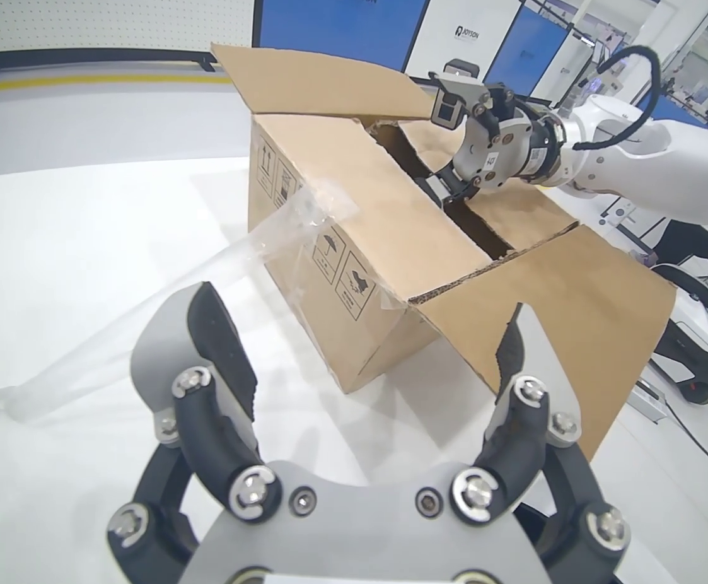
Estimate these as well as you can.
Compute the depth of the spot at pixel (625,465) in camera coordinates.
About 40.5 inches
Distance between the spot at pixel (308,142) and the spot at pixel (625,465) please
About 60.2 inches
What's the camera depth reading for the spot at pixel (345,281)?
About 9.1 inches
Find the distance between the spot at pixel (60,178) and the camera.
About 14.5 inches
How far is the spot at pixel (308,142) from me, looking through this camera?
About 10.6 inches
